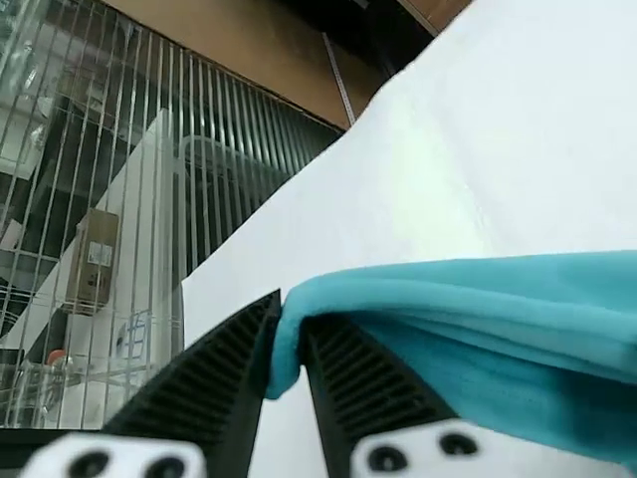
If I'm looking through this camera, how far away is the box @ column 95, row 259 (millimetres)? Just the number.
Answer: 767
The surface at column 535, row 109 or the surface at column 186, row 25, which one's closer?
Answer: surface at column 535, row 109
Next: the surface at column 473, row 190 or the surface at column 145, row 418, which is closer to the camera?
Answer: surface at column 145, row 418
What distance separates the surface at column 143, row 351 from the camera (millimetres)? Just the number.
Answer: 636
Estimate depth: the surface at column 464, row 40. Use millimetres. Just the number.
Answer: 387
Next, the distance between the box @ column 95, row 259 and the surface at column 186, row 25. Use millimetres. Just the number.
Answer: 653
